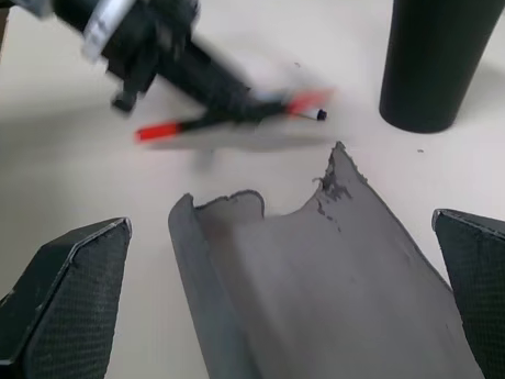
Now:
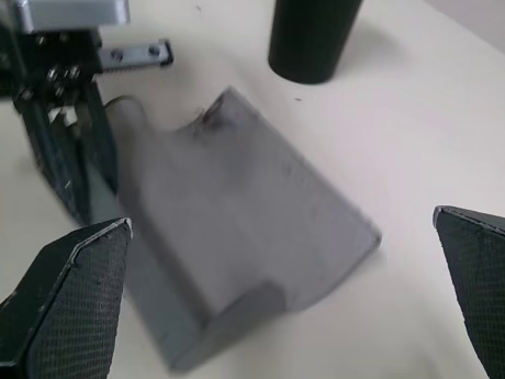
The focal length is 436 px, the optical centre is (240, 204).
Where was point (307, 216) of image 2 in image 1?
hidden
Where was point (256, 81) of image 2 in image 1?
[371, 136]
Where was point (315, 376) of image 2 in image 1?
out of view
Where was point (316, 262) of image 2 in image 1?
hidden
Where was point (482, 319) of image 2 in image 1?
on the gripper
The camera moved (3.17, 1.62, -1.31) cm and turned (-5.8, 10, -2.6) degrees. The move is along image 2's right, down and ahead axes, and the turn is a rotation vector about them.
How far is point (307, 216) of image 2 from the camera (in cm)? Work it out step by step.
In image 1: hidden, so can't triangulate
Depth: about 25.7 cm
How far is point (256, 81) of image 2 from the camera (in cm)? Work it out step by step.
In image 1: (371, 136)
Lens distortion: small
With the camera's turn undone = (371, 136) rotated by (5.8, -10, 2.6) degrees = (297, 97)
Parallax in x = 297 - 256 = 41 px
Pixels from centre = 297 - 240 = 57 px
Depth = (focal length * move right - pixels from centre * move ahead) / parallax = (436 * 3.17 - 57 * (-1.31)) / 41 = (1382.12 - (-74.67)) / 41 = 1456.79 / 41 = 35.5 cm
